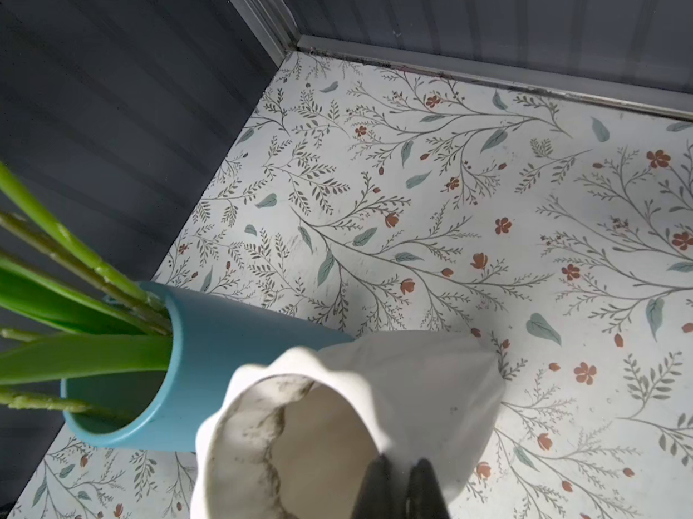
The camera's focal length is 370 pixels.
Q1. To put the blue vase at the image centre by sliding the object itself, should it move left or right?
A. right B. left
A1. A

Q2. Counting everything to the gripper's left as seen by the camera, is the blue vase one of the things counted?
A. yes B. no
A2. A

